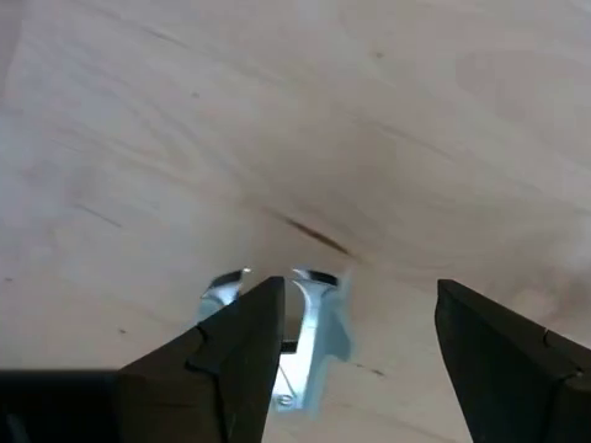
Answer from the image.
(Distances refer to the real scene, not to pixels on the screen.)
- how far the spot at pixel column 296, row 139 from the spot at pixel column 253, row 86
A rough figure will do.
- 0.02 metres.
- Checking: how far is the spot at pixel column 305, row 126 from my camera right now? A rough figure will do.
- 0.14 metres.
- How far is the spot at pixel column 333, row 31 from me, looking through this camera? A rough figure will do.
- 0.13 metres.
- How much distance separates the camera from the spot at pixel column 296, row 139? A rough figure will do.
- 0.14 metres.
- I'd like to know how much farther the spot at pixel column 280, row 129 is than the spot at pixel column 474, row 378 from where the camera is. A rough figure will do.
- 0.06 metres.
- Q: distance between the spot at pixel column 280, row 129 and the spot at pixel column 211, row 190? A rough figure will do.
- 0.03 metres.
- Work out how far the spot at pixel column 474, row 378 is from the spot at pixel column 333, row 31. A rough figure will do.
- 0.11 metres.
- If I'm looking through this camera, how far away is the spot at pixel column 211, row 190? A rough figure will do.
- 0.14 metres.
